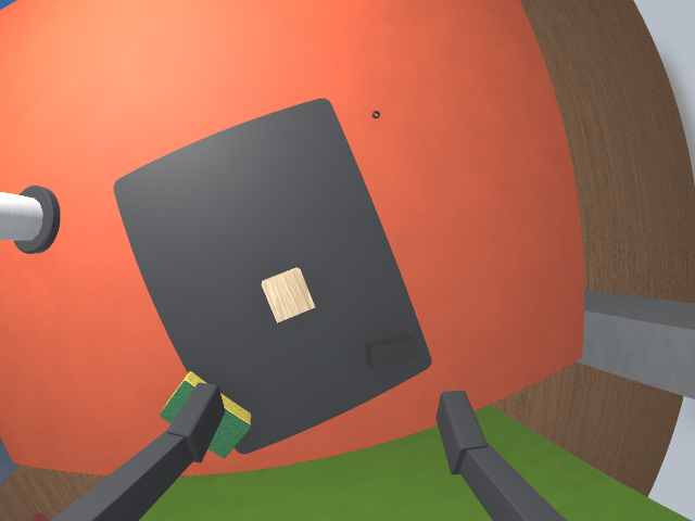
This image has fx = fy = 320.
Q1. What would it take, sideways and vertically, for the arm to point at the sponge near (229, 424)?
A1. 134mm to the left, then 190mm down

Q2. Should you shift left or right to be lined up with the block near (288, 294)?
A2. left

Q3. So is pixel (140, 418) left of the fingers, or right of them?
A3. left

Q4. Would you say the end effector should go up or down, in its camera view, to point directly at pixel (202, 230)?
A4. up

Q5. how far left or right do the fingers have to go to be in line with pixel (202, 230)
A5. 168mm to the left

Q6. In the tool frame, what is the left/right and up/down move toward pixel (459, 156)?
A6. 162mm to the right, then 107mm up

